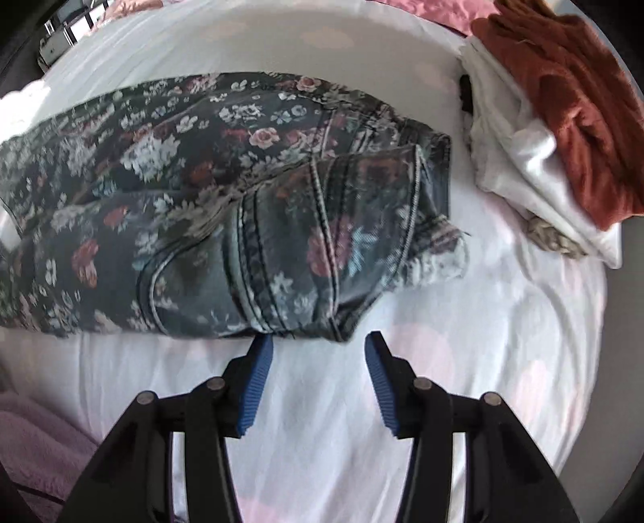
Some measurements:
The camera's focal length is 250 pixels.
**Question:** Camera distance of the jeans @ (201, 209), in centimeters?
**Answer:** 13.5 centimeters

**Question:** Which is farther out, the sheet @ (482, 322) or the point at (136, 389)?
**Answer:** the sheet @ (482, 322)

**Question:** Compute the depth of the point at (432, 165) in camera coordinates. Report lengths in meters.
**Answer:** 0.158 meters

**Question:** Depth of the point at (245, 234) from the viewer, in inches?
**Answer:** 4.2 inches

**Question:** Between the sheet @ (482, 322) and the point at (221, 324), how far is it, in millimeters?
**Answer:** 167 millimeters

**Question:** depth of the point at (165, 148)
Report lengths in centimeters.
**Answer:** 14.5 centimeters

